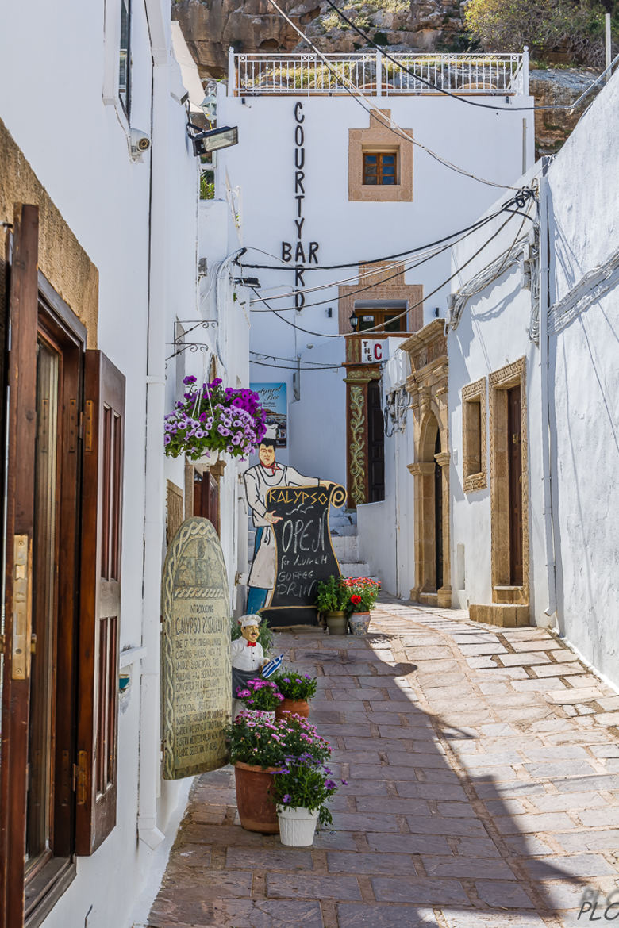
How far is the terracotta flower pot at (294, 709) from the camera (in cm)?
778.1
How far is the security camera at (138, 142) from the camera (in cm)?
455.1
